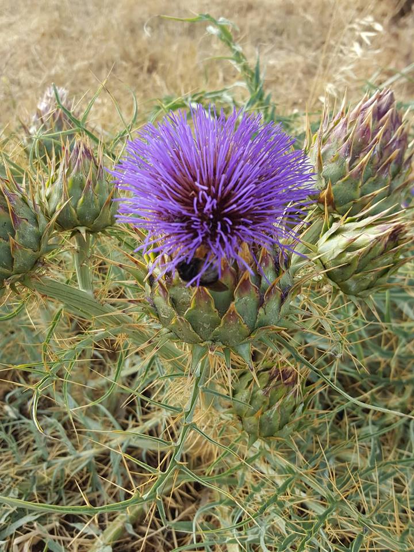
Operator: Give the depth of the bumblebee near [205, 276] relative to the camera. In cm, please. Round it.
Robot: 28 centimetres
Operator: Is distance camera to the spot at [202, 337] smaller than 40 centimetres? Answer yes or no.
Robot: yes
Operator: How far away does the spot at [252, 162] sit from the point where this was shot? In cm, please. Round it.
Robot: 29 centimetres
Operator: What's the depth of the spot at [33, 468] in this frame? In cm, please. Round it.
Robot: 40 centimetres
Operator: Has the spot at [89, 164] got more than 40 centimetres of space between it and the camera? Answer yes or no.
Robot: no
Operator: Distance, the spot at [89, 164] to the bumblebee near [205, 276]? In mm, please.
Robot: 79 millimetres
